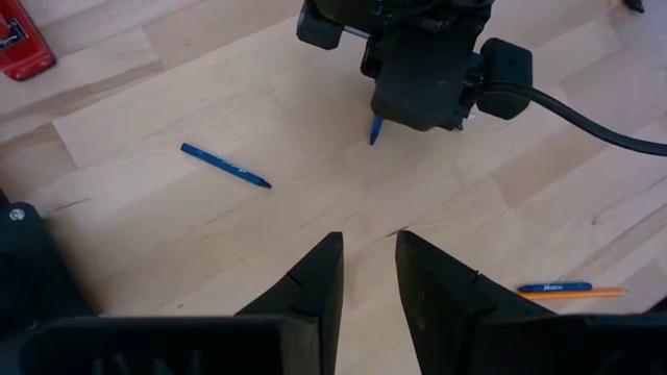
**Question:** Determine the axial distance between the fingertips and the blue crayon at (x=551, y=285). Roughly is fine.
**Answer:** The blue crayon at (x=551, y=285) is 21cm ahead.

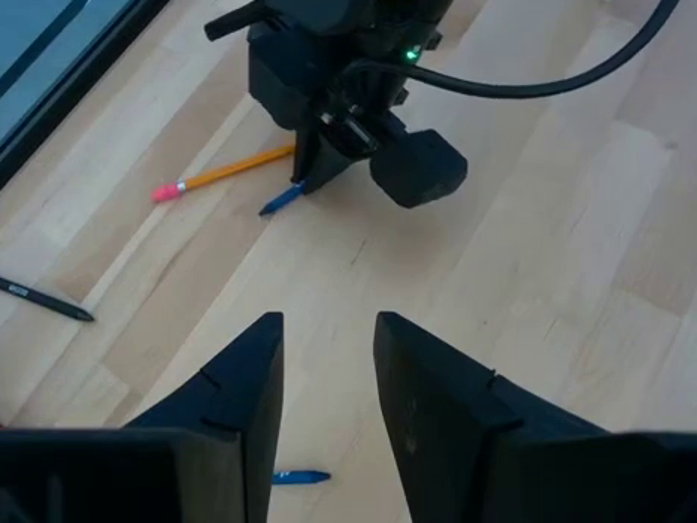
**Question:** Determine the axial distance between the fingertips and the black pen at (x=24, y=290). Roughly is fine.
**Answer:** The black pen at (x=24, y=290) is 27cm ahead.

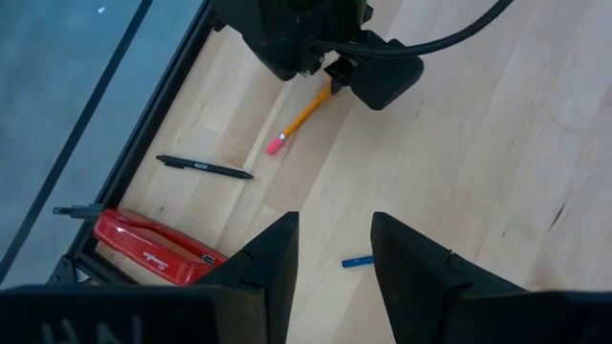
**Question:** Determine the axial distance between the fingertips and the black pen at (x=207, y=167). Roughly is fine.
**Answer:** The black pen at (x=207, y=167) is 28cm ahead.

